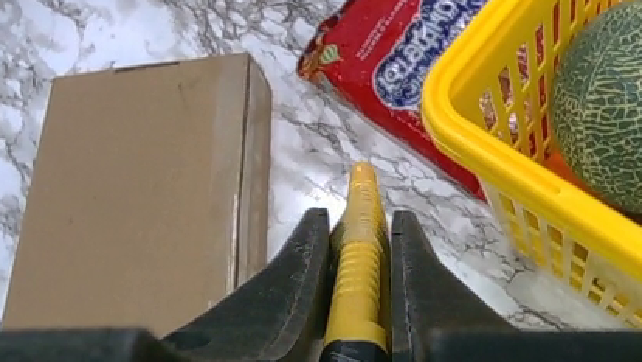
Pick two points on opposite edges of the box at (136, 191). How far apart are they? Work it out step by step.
True size ≈ 19.0 cm
Endpoints: (32, 187), (267, 198)
Size in the image = √((267 - 32)² + (198 - 187)²) = 235 px
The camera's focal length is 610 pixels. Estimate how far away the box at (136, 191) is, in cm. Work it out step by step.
Depth = focal length × true size / size in the image = 610 × 19.0 / 235 = 49.3 cm
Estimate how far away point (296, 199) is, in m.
0.516
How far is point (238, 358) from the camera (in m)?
0.066
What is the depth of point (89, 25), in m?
0.634
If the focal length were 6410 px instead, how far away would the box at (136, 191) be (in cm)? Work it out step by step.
Depth = focal length × true size / size in the image = 6410 × 19.0 / 235 = 518.3 cm
